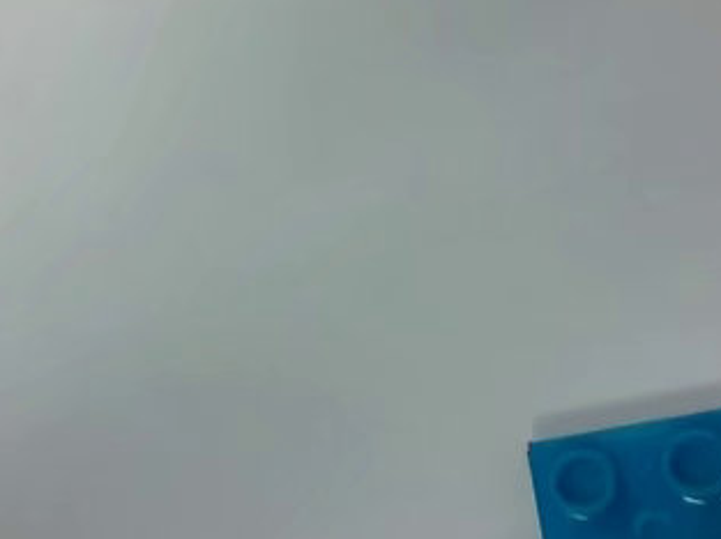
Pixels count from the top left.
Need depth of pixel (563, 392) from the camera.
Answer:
Approximately 21.6 centimetres.
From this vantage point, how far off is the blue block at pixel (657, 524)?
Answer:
Approximately 19.9 centimetres.
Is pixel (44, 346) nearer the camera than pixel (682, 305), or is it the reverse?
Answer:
The nearer one is pixel (682, 305).
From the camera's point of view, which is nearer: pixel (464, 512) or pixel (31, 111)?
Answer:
Pixel (464, 512) is the nearer one.
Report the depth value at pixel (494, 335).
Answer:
The camera is 22.2 centimetres from pixel (494, 335).
